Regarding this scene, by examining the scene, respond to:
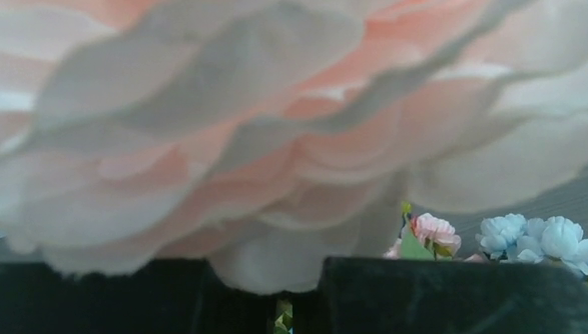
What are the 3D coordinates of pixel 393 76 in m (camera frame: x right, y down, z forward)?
(0.015, -0.014, 0.064)

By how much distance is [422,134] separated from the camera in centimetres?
6.8

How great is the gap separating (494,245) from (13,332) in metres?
0.533

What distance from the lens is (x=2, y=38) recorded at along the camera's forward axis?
2.33 inches

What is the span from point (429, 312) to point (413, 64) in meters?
0.041

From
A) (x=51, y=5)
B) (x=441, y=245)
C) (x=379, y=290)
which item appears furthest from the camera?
(x=441, y=245)

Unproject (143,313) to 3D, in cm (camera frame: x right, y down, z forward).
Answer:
(-1.1, 1.1, 3.3)

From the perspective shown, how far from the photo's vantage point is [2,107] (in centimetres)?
6.1

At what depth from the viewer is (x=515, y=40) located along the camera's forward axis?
65 millimetres

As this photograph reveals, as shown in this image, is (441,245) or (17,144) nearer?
(17,144)

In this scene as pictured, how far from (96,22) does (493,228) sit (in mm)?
517

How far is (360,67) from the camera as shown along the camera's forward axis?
6.4 cm

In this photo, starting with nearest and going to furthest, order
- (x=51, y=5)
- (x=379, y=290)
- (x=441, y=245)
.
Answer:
(x=379, y=290)
(x=51, y=5)
(x=441, y=245)

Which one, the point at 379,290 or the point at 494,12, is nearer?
the point at 379,290

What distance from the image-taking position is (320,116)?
65 mm

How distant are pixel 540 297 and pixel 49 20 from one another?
6.7 centimetres

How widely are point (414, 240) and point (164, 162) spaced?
18.94 inches

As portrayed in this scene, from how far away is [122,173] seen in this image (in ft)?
0.212

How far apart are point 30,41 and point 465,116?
66 mm

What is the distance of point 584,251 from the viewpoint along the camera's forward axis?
44.1 centimetres

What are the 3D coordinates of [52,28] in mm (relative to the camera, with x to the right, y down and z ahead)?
(-34, -20, 59)

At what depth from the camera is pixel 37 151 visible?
62 millimetres
